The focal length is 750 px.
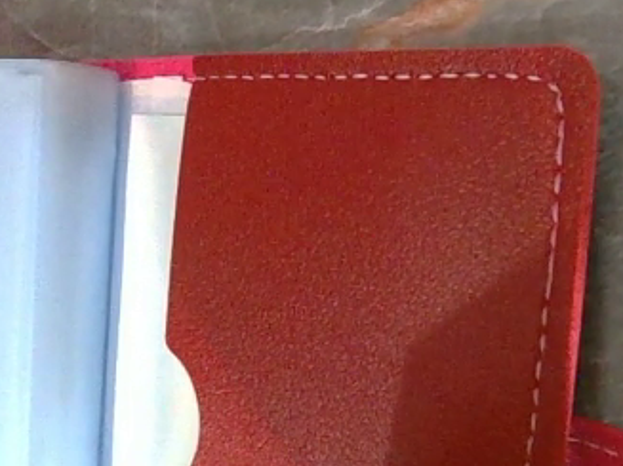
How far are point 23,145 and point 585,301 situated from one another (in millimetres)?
82

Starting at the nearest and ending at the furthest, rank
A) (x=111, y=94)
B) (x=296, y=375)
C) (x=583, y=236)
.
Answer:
(x=583, y=236) → (x=296, y=375) → (x=111, y=94)

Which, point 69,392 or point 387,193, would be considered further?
point 69,392

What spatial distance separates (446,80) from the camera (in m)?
0.087

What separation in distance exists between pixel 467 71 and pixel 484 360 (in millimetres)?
34

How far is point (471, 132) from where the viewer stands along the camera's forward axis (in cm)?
8.5

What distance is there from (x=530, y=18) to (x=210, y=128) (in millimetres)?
46

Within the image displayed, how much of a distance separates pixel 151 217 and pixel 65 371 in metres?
0.027

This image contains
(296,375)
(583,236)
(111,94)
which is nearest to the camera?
(583,236)

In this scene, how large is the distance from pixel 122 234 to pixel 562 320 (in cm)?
7.0

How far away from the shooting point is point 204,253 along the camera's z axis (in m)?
0.107

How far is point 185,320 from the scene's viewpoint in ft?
0.360

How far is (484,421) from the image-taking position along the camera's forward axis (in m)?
0.084

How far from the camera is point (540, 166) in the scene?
3.17 inches

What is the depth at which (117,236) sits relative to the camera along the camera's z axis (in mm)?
119

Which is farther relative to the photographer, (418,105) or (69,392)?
(69,392)

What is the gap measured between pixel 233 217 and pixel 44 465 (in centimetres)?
4.9

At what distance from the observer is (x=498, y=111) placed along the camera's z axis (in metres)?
0.083

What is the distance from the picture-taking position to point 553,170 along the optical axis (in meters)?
0.080

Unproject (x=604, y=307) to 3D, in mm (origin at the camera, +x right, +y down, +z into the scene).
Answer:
(33, 8, 81)

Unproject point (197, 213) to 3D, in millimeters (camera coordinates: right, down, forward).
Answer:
(-16, -3, 108)

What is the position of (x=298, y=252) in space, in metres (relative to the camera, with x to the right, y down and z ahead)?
(-0.001, 0.003, 0.098)

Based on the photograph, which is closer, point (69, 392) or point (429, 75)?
point (429, 75)
